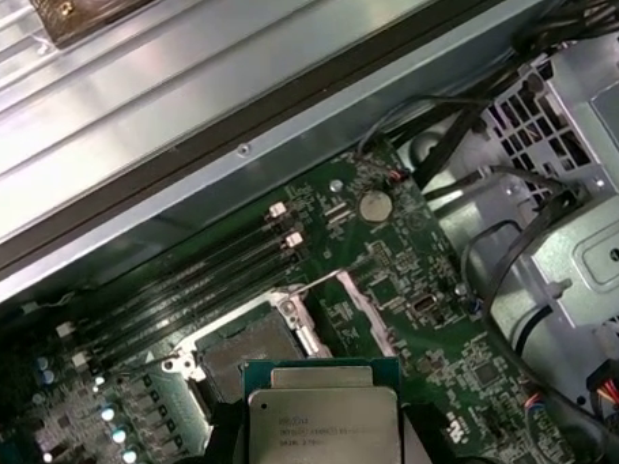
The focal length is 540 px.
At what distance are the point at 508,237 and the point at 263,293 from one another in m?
0.162

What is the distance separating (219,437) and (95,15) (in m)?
0.332

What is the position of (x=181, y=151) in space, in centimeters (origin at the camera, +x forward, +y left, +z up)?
(19.2, 4.6, 2.9)

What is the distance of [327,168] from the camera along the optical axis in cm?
34.3

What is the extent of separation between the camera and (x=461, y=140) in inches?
14.29

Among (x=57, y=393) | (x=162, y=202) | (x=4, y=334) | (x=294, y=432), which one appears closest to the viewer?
(x=294, y=432)

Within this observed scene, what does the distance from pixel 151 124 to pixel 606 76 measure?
275 mm

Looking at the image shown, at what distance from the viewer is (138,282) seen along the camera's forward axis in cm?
33.6

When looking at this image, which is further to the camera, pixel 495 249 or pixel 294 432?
pixel 495 249

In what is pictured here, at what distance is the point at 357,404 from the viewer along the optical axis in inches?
5.86

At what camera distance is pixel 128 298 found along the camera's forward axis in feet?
1.099

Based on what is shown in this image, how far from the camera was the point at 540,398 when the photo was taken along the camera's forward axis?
0.318m

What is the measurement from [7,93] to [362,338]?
0.977ft

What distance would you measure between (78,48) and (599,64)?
0.328 meters

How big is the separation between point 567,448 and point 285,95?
282 millimetres

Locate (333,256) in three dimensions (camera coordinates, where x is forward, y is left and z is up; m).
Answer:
(0.339, -0.015, -0.015)

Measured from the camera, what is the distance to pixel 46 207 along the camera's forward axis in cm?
36.4

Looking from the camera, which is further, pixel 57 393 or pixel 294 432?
pixel 57 393

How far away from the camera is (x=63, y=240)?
0.620ft

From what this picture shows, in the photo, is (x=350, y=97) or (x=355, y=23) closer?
(x=350, y=97)

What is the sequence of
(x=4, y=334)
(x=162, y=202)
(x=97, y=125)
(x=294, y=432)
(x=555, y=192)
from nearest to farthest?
(x=294, y=432)
(x=162, y=202)
(x=555, y=192)
(x=4, y=334)
(x=97, y=125)

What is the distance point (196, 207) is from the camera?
0.274 meters

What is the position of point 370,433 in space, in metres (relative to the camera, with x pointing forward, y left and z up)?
(0.148, -0.017, -0.055)
